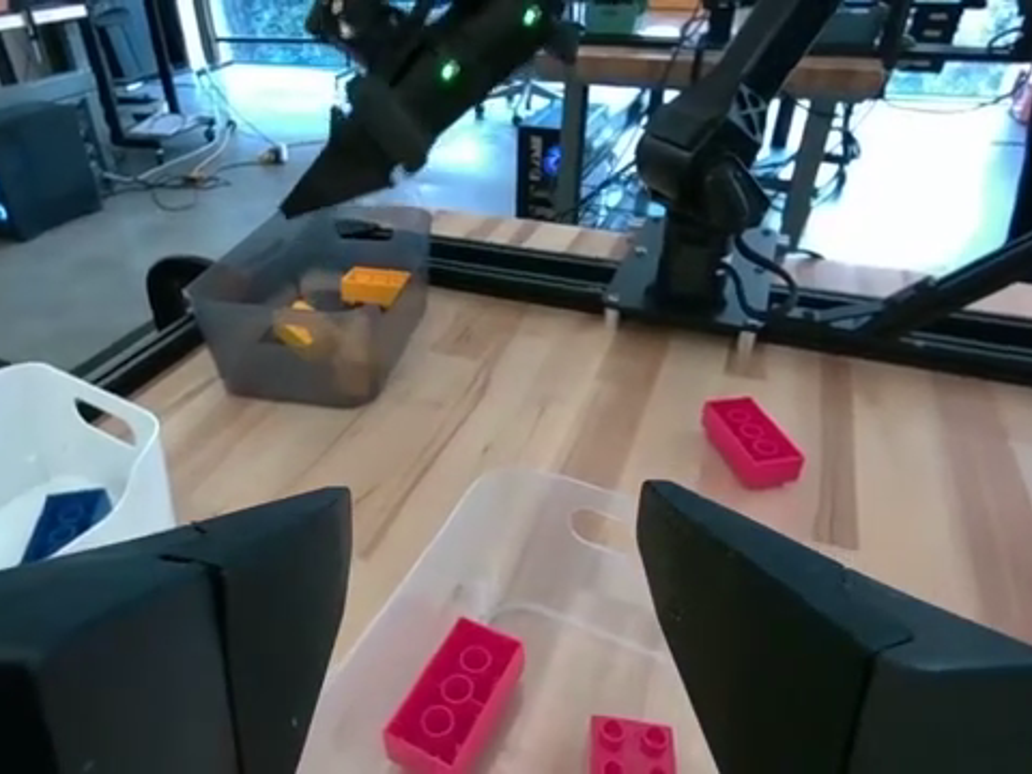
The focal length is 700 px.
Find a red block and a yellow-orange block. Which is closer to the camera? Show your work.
Red block: at (439, 729), depth ≈ 28.0 cm
Yellow-orange block: at (373, 287), depth ≈ 61.0 cm
Depths: 28.0 < 61.0
Closer to the camera: red block
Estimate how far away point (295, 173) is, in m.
3.713
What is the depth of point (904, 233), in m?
2.555
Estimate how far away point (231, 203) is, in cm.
337.7
